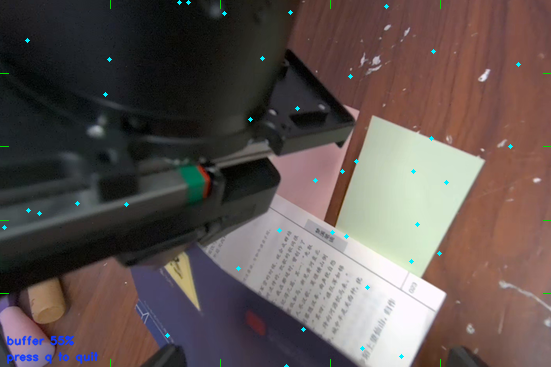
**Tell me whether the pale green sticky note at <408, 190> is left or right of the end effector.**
right

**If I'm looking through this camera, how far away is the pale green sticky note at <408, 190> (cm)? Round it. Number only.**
14

